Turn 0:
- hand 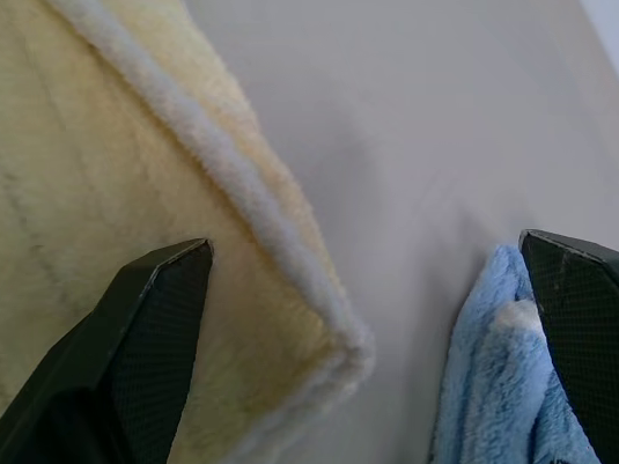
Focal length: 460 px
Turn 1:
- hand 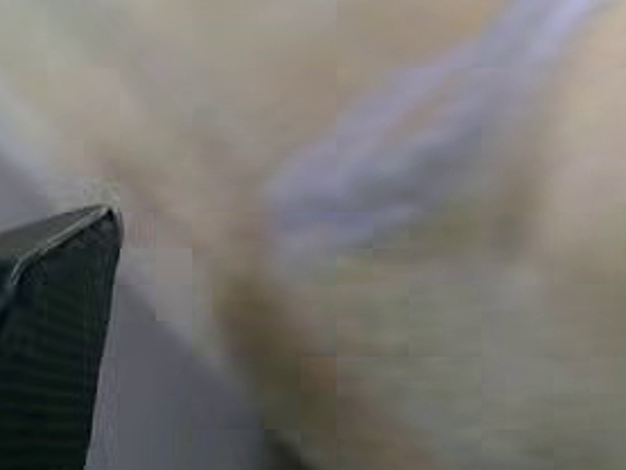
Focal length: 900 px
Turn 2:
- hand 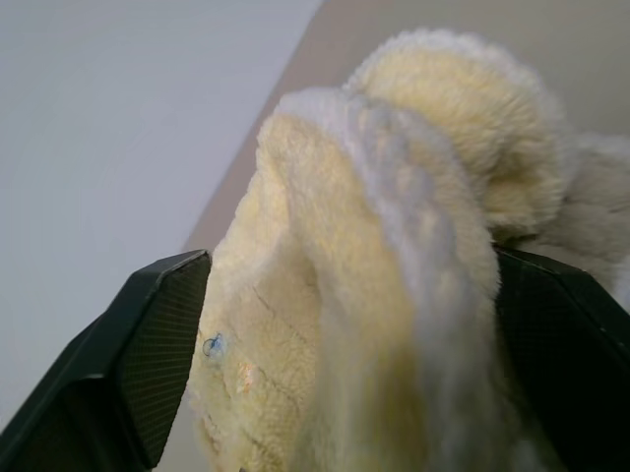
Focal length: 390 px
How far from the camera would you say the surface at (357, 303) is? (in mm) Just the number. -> 67
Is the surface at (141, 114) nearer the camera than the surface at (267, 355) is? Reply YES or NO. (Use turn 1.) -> NO
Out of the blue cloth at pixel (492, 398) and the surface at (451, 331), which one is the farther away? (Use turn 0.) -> surface at (451, 331)
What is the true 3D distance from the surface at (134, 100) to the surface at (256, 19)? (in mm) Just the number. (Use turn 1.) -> 26
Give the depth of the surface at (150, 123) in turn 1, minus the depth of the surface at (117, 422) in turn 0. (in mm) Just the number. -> 84
